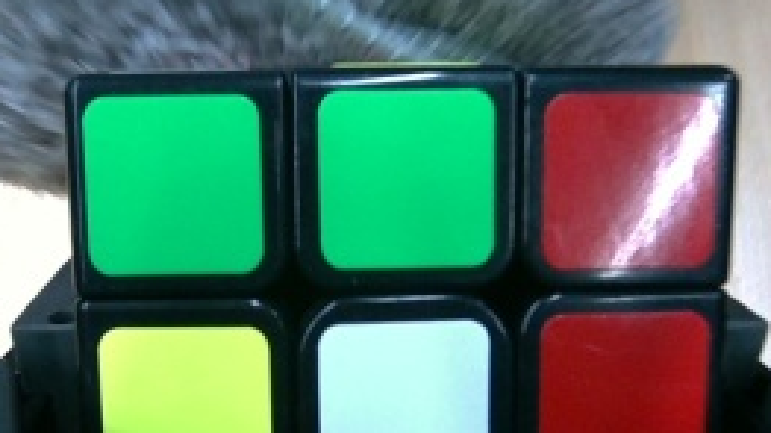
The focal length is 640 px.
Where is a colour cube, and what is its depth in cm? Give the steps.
Pixel: (398, 251)
Edge pixels: (80, 346), (719, 346)
Apparent size = 719 - 80 = 639 px
Real size ≈ 6.9 cm
Depth = focal length × real size / apparent size = 640 × 6.9 / 639 = 6.9 cm
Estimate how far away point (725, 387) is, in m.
0.073
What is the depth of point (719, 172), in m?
0.067
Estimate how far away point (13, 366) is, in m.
0.075
